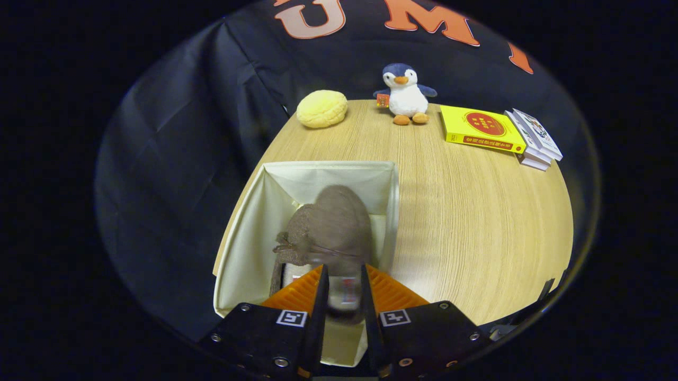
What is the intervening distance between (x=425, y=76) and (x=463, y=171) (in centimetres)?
48.4

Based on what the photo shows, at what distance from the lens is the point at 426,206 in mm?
332

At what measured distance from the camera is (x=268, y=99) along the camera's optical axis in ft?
2.482

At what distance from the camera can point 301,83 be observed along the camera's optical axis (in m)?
0.687

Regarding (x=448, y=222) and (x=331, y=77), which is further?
(x=331, y=77)

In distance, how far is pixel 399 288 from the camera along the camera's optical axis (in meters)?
0.099

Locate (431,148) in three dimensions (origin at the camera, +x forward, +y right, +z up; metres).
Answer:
(0.402, 0.229, 0.147)

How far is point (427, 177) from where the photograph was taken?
364 mm

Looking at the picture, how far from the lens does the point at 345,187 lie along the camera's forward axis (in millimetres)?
243

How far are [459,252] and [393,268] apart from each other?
0.449ft

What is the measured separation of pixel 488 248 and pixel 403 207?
21.9 cm

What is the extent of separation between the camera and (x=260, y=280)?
240 mm

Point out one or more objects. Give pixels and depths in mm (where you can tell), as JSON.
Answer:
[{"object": "open cream fabric storage box", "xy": [249, 238], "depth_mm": 224}, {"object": "brown suede shoe", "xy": [339, 225]}]

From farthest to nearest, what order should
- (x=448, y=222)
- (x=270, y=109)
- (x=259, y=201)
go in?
(x=270, y=109) > (x=448, y=222) > (x=259, y=201)

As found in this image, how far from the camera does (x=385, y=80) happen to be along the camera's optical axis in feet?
1.243

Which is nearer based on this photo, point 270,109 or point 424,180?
point 424,180

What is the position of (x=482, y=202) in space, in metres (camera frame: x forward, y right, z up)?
(0.303, 0.309, -0.013)

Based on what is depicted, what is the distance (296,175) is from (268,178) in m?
0.052
